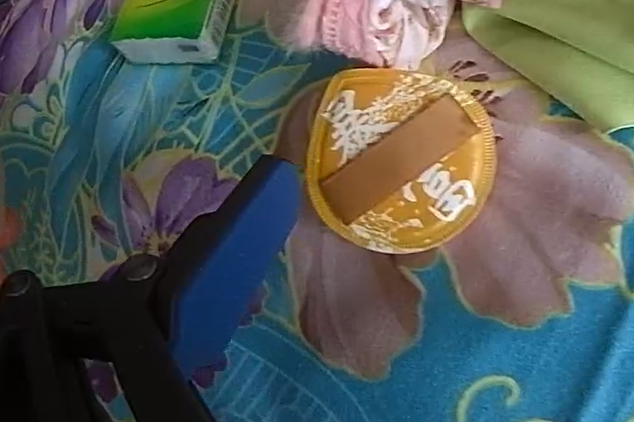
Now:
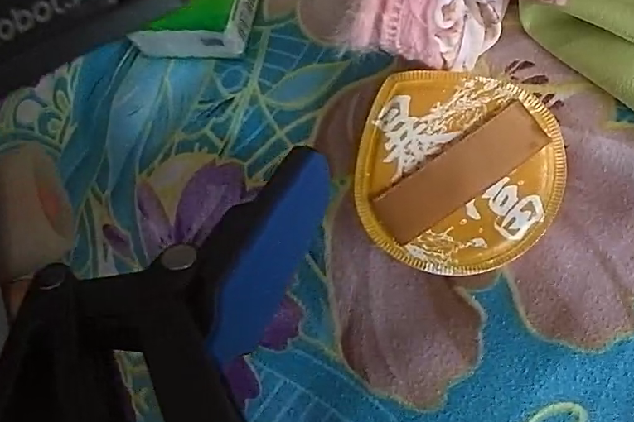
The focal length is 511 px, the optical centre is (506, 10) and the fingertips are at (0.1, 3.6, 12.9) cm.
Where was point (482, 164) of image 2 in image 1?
[417, 151]
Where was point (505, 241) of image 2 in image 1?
[440, 221]
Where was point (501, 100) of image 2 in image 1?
[435, 94]
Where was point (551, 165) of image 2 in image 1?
[481, 153]
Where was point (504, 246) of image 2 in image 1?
[438, 227]
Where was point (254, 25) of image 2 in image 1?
[227, 33]
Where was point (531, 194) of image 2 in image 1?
[462, 179]
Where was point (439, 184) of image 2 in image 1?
[378, 169]
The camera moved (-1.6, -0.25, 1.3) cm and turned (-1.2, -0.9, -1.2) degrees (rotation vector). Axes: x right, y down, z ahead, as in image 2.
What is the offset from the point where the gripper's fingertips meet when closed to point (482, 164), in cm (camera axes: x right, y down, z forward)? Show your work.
Match in image 1: (417, 151)
Lens distortion: small
Without the rotation = (417, 151) rotated by (1.2, 0.9, 1.2) degrees = (423, 137)
Shift in x = 423 - 482 = -59 px
Pixels from centre = 423 - 506 = -83 px
Depth = (focal length * move right - pixels from centre * move ahead) / shift = (511 * (-1.6) - (-83) * 1.3) / (-59) = (-817.6 - (-107.9)) / (-59) = -709.7 / (-59) = 12.0 cm
Right of the camera = (x - centre x) * depth / focal length = (482 - 506) * 12.0 / 511 = -0.6 cm
Down from the camera = (y - centre y) * depth / focal length = (164 - 10) * 12.0 / 511 = 3.6 cm
Offset = (right, down, depth) - fingertips = (-0.6, 3.6, 12.0) - (0.1, 3.6, 12.9) = (-0.7, 0.0, -0.9) cm
Is that point where the fingertips would close? yes
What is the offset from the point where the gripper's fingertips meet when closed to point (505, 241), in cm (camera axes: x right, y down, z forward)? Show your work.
Match in image 1: (440, 221)
Lens distortion: too large to triangulate
Depth ≈ 11.0 cm
Right of the camera ≈ 0.0 cm
Down from the camera ≈ 5.3 cm
Offset = (right, down, depth) - fingertips = (0.0, 5.3, 11.0) - (0.1, 3.6, 12.9) = (-0.1, 1.7, -1.9) cm
Is that point where the fingertips would close? maybe
